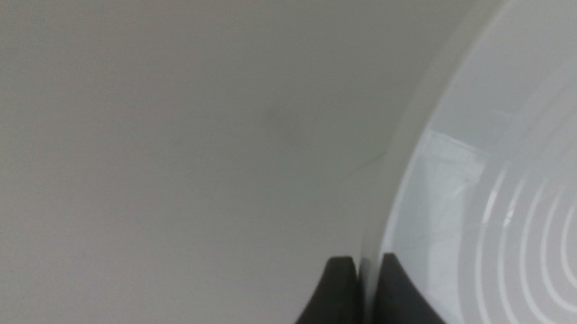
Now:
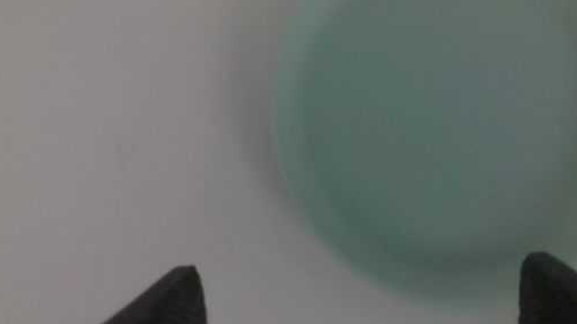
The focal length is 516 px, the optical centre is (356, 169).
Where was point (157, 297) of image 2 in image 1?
on the gripper
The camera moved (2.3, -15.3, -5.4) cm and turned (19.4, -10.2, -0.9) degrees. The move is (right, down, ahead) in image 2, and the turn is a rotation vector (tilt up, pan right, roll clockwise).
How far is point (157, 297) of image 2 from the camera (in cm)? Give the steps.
Match in image 1: it moves with the camera, so can't triangulate
Depth ≈ 9.8 cm
